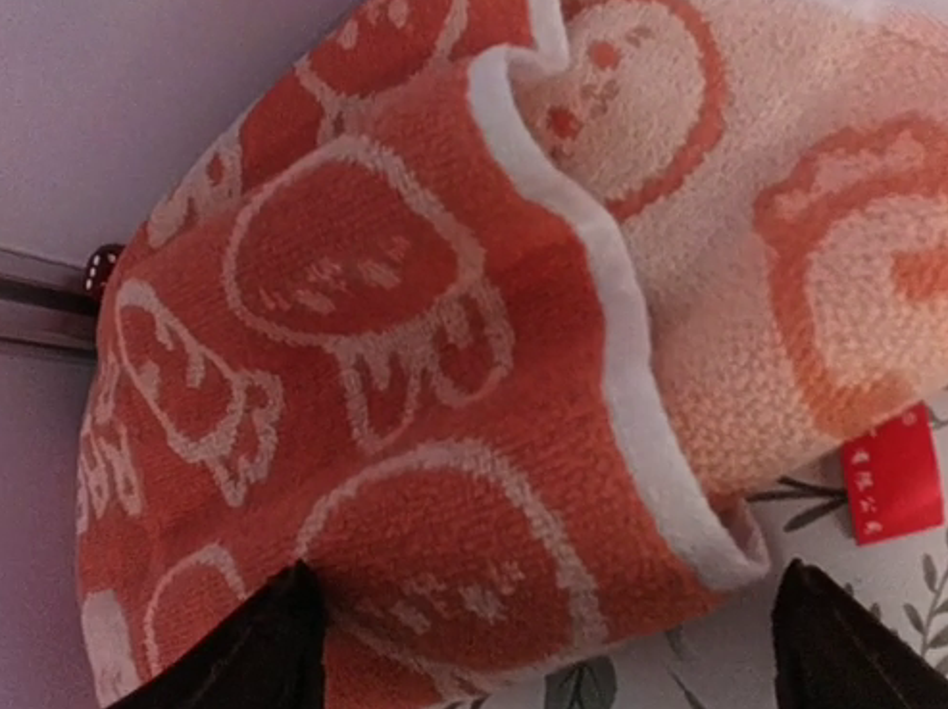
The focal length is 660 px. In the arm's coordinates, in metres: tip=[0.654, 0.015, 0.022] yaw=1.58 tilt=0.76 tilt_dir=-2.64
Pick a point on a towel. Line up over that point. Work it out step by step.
Towel: pixel (702, 239)
Where the gripper would land: (548, 605)
Error right in the image ≈ 0.025 m
Error up in the image ≈ 0.057 m
Image right, in the arm's axes = (cos(yaw), sin(yaw)) = (cos(1.58), sin(1.58)) = (-0.009, 1.000)
Image up, in the arm's axes = (-sin(yaw), cos(yaw)) = (-1.000, -0.009)
Move = error right · image right + error up · image up = 0.025 · (-0.009, 1.000) + 0.057 · (-1.000, -0.009) = (-0.057, 0.024) m
Target = tip + move = (0.654, 0.015) + (-0.057, 0.024) = (0.597, 0.039) m
Length of the move = √((-0.057)² + 0.024²) = 0.062 m
Lined up before moving (within 0.02 m)? 0.062 ≥ 0.02, so no
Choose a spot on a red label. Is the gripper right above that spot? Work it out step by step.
Red label: pixel (891, 473)
Where the gripper would land: (548, 605)
Error right in the image ≈ 0.052 m
Error up in the image ≈ 0.019 m
Image right, in the arm's axes = (cos(yaw), sin(yaw)) = (cos(1.58), sin(1.58)) = (-0.009, 1.000)
Image up, in the arm's axes = (-sin(yaw), cos(yaw)) = (-1.000, -0.009)
Move = error right · image right + error up · image up = 0.052 · (-0.009, 1.000) + 0.019 · (-1.000, -0.009) = (-0.019, 0.052) m
Target = tip + move = (0.654, 0.015) + (-0.019, 0.052) = (0.635, 0.067) m
Length of the move = √((-0.019)² + 0.052²) = 0.055 m
Lined up (within 0.02 m)? 0.055 ≥ 0.02, so no
